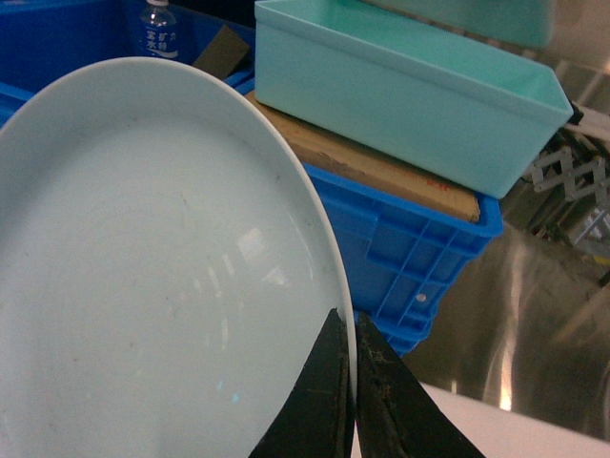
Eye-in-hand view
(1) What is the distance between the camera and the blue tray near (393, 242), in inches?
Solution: 14.8 in
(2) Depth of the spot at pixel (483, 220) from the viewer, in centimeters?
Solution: 36.8 cm
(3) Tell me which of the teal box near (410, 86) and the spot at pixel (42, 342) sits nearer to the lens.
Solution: the spot at pixel (42, 342)
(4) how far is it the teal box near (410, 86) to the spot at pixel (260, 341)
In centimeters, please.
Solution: 32.6 cm
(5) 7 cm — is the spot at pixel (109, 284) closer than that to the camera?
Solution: no
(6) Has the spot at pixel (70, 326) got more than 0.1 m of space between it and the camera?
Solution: yes
